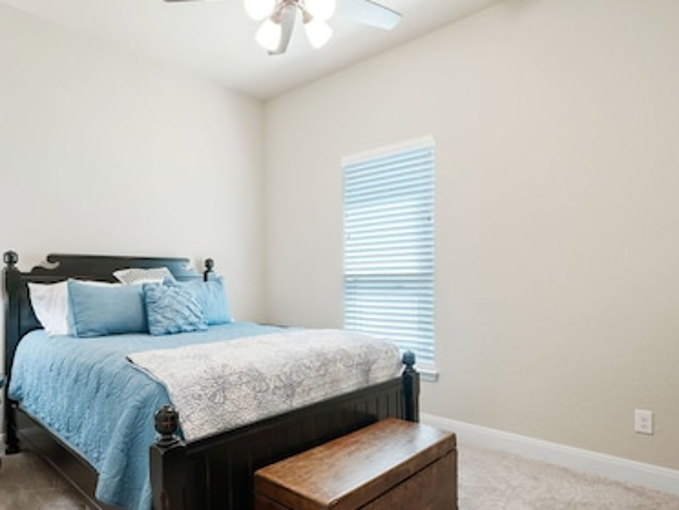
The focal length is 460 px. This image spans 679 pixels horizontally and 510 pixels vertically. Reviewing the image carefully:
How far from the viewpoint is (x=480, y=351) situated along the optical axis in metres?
3.16

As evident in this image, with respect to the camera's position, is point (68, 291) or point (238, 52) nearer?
point (68, 291)

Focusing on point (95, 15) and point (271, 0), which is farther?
point (95, 15)

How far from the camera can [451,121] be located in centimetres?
336

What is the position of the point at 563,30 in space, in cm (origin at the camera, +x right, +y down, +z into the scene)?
(132, -133, 292)

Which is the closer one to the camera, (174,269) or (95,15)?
(95,15)

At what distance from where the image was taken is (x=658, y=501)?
7.74 feet

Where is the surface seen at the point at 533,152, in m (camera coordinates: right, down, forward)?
(1.20, -0.63, 2.99)

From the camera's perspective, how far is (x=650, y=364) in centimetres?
256

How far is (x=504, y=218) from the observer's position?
3098 mm

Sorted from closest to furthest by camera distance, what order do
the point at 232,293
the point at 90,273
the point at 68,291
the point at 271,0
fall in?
the point at 271,0, the point at 68,291, the point at 90,273, the point at 232,293

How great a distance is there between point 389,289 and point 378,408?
4.61ft

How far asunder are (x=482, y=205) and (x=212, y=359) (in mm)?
2150

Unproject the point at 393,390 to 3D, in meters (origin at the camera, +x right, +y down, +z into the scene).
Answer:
(0.28, 0.74, 2.49)

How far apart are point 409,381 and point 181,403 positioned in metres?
1.38

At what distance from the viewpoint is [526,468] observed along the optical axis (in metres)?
2.73

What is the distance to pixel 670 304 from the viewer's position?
2.52 meters

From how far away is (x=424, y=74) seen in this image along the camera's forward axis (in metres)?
3.51

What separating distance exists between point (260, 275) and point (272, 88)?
1789 millimetres

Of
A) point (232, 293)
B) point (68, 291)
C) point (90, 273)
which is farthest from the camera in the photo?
point (232, 293)

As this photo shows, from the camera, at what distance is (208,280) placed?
3.69 meters

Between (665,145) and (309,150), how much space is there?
2641mm

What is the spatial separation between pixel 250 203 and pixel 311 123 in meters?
0.97
